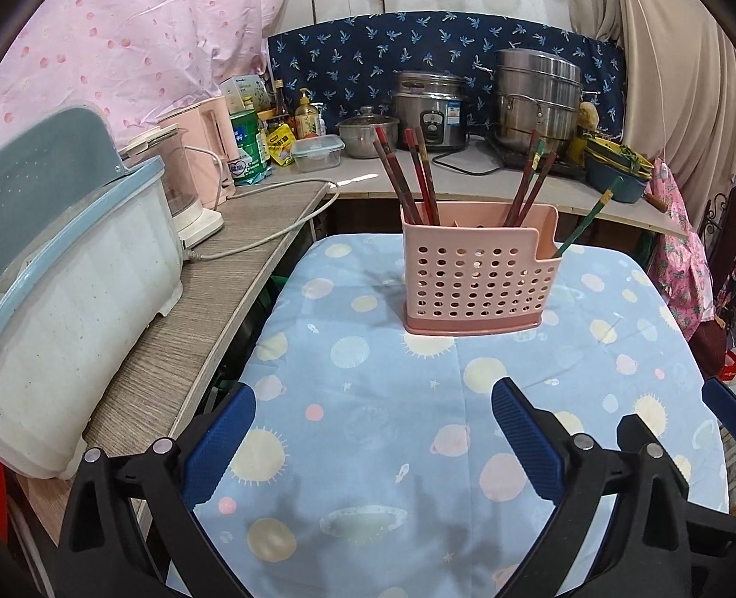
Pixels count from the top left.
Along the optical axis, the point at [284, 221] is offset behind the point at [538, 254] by 14.8 centimeters.
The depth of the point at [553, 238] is 29.8 centimeters.
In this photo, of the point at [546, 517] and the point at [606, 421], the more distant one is the point at [606, 421].
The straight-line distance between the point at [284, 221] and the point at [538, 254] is 39.4 centimeters.
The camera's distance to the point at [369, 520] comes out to 20.1 centimeters.
